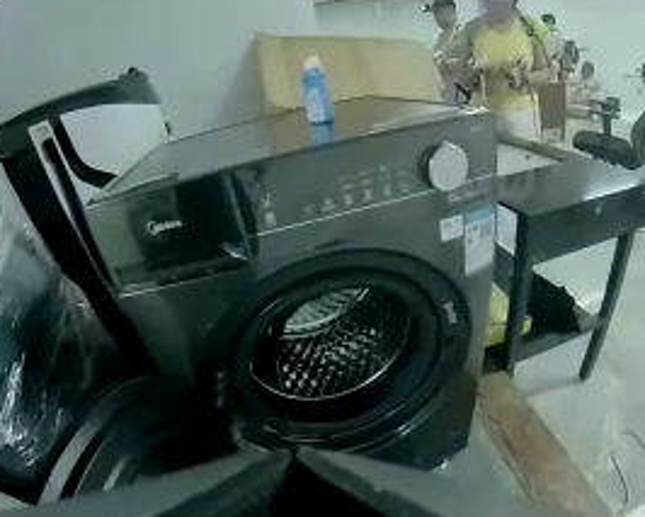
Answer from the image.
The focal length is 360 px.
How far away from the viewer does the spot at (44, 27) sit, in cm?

111.4 centimetres.

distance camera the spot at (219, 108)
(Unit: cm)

151.8 centimetres.

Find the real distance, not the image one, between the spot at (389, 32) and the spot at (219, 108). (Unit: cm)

531.2 centimetres.

